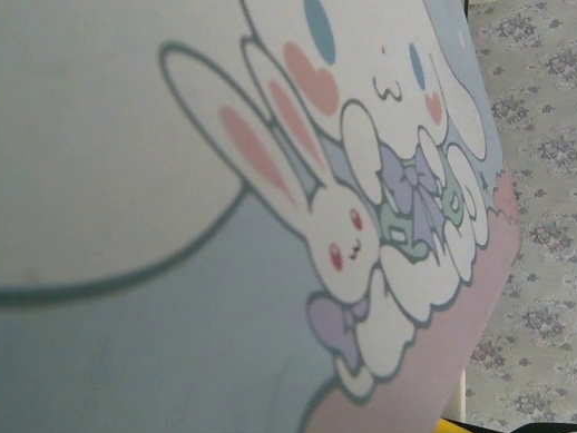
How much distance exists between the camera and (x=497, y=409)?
60.1 cm

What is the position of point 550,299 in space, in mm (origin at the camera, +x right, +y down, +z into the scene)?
(350, 112, 585)

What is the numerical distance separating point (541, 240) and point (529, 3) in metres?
0.33

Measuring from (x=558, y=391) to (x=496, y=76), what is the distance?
1.445ft

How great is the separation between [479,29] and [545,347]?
460 mm

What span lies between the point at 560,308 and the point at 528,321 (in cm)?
4.2

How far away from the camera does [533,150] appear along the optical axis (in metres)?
0.61

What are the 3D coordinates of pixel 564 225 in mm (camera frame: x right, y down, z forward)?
(366, 12, 586)

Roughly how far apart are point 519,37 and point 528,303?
372 mm

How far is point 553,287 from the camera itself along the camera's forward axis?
0.58m

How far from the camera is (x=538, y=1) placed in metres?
0.62

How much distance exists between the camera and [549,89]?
0.61 metres

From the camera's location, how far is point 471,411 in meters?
0.61

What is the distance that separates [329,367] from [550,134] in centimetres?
66.4

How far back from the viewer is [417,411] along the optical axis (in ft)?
0.21

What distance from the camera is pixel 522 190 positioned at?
61.0 centimetres

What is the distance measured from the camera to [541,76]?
61.2cm

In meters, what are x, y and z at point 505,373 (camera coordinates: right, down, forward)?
(0.299, 0.218, 0.601)
